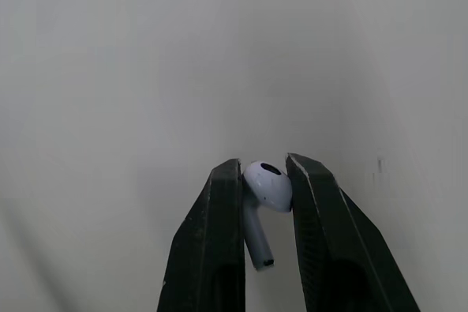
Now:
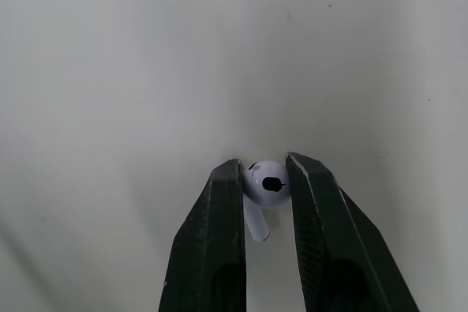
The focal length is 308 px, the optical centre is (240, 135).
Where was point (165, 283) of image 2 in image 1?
on the gripper
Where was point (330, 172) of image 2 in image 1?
on the gripper
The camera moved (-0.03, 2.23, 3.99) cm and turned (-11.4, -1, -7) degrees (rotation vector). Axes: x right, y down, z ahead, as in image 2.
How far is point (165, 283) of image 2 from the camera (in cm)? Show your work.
Same point in image 1: it moves with the camera, so can't triangulate
Estimated depth ≈ 5.9 cm
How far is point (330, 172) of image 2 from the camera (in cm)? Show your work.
Same point in image 1: it moves with the camera, so can't triangulate
Estimated depth ≈ 8.0 cm
